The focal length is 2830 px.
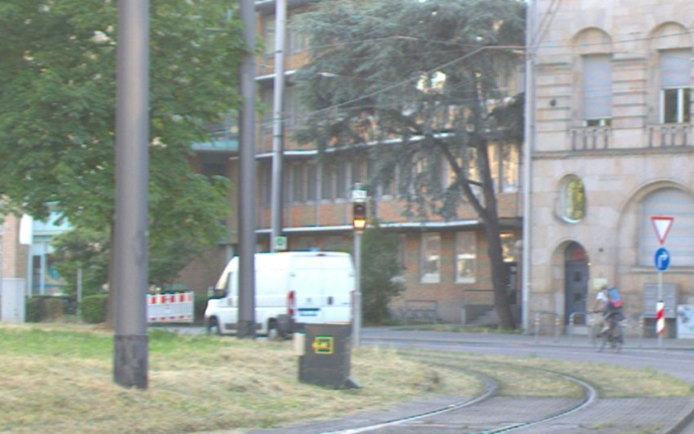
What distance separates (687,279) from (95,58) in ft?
60.6

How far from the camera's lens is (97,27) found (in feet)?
195

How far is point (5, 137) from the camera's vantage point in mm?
56202

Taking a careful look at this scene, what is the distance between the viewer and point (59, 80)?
57.7m

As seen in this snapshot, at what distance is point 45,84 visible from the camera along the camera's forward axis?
57599 millimetres

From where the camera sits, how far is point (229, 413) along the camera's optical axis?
29.8 metres

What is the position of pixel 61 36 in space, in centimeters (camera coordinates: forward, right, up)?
(5918, -595, 372)

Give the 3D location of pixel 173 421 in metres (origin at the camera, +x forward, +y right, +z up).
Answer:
(28.54, -1.75, -2.05)

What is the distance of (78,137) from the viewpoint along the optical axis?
5634 centimetres

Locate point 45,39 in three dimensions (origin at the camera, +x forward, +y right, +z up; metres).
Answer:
(59.10, -6.28, 3.67)

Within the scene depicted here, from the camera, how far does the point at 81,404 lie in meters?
28.2

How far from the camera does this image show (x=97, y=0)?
189 feet

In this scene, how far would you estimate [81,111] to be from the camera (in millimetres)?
59389
